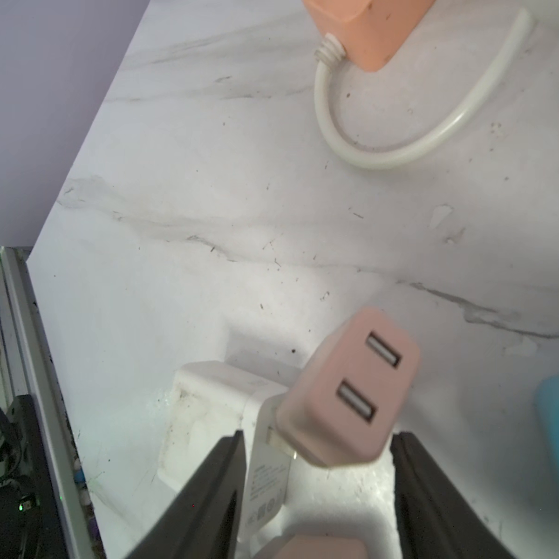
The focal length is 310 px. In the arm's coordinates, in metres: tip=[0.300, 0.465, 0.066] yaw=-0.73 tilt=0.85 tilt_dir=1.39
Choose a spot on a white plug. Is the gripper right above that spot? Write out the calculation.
White plug: pixel (221, 401)
Going straight down, the gripper lands at: (316, 451)
Error right in the picture ≈ -0.057 m
Error up in the picture ≈ 0.008 m
Picture right, in the arm's axes = (cos(yaw), sin(yaw)) = (cos(-0.73), sin(-0.73)) = (0.745, -0.667)
Picture up, in the arm's axes = (-sin(yaw), cos(yaw)) = (0.667, 0.745)
Move = error right × picture right + error up × picture up = -0.057 × (0.745, -0.667) + 0.008 × (0.667, 0.745) = (-0.037, 0.044) m
New position = tip + move = (0.300, 0.465) + (-0.037, 0.044) = (0.263, 0.509) m
Length of the move = √((-0.037)² + 0.044²) = 0.057 m
Lined up (within 0.02 m)? 0.057 ≥ 0.02, so no
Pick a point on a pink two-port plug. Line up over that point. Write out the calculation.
Pink two-port plug: pixel (348, 396)
Going straight down, the gripper lands at: (316, 451)
Error right in the picture ≈ 0.013 m
Error up in the picture ≈ 0.017 m
Picture right, in the arm's axes = (cos(yaw), sin(yaw)) = (cos(-0.73), sin(-0.73)) = (0.745, -0.667)
Picture up, in the arm's axes = (-sin(yaw), cos(yaw)) = (0.667, 0.745)
Move = error right × picture right + error up × picture up = 0.013 × (0.745, -0.667) + 0.017 × (0.667, 0.745) = (0.021, 0.004) m
New position = tip + move = (0.300, 0.465) + (0.021, 0.004) = (0.321, 0.469) m
Length of the move = √(0.021² + 0.004²) = 0.021 m
Lined up before the move (within 0.02 m)? 0.021 ≥ 0.02, so no
